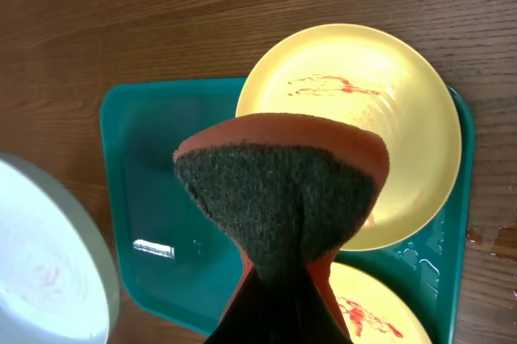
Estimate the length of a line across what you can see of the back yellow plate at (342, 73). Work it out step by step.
Physical span ≈ 17.5 cm
Edge pixels: (290, 36), (433, 215)
Span in the image = sqrt((433 - 290)^2 + (215 - 36)^2) = 229 px
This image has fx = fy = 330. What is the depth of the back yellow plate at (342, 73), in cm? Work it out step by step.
Distance from the camera = focal length * physical span / span in the image = 330 * 17.5 / 229 = 25.2 cm
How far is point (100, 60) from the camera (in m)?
0.416
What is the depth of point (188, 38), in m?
0.346
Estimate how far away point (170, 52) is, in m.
0.361
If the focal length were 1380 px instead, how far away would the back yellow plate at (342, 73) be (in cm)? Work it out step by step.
Distance from the camera = focal length * physical span / span in the image = 1380 * 17.5 / 229 = 105.5 cm
